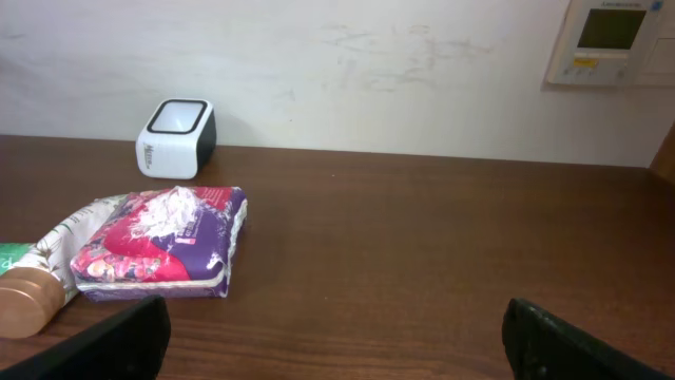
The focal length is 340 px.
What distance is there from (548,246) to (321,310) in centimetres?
29.1

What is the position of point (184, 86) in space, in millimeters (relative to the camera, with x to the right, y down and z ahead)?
(-261, -178, 591)

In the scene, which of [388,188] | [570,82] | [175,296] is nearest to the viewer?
[175,296]

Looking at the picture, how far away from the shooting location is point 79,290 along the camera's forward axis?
30.5cm

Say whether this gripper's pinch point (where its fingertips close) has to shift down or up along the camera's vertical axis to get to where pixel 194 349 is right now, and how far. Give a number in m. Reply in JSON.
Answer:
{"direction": "down", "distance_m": 0.093}

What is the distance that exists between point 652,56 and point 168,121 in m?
0.768

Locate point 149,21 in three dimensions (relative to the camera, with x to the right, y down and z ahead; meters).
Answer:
(-0.297, -0.268, 0.544)

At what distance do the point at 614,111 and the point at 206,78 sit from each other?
27.99 inches

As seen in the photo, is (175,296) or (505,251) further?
(505,251)

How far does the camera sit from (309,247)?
0.387 metres

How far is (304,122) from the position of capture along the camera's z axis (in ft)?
2.026

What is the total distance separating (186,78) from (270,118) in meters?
0.156

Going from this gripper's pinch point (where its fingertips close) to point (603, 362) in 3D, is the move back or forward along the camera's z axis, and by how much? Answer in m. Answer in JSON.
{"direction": "back", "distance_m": 0.034}

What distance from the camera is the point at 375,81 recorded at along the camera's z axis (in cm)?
58.0

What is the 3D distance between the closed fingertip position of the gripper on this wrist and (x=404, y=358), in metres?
0.209

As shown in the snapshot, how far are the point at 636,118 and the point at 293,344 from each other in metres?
0.696

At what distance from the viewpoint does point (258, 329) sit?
28.8 centimetres

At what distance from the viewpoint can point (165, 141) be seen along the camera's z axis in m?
0.492

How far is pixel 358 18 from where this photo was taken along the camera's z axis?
536 millimetres

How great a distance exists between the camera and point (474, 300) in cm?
32.7

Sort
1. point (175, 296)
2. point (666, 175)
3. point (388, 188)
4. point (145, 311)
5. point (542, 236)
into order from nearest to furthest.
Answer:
point (145, 311) < point (175, 296) < point (542, 236) < point (388, 188) < point (666, 175)

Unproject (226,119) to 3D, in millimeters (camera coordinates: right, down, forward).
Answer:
(-196, -124, 618)

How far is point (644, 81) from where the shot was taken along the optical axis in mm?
559

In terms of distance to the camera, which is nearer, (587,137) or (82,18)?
(82,18)

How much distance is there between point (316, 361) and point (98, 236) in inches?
8.67

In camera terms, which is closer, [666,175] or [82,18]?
[82,18]

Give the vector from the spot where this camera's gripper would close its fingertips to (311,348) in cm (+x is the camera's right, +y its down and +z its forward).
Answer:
(-1.8, 9.4, 17.9)
